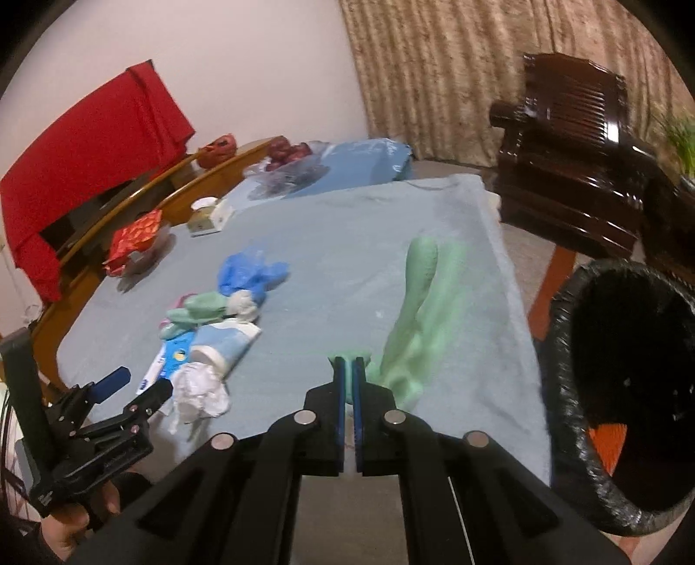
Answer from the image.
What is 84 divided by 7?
84 divided by 7 is 12.
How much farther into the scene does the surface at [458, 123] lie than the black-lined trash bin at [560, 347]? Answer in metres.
1.495 m
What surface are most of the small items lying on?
They are lying on a table covered with a pale grey-blue cloth.
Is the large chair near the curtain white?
No, the chair near the curtain is dark brown.
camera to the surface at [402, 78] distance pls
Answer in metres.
1.659 m
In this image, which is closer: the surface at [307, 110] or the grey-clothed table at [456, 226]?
the grey-clothed table at [456, 226]
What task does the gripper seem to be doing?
Clearing items off a table, probably into a bin.
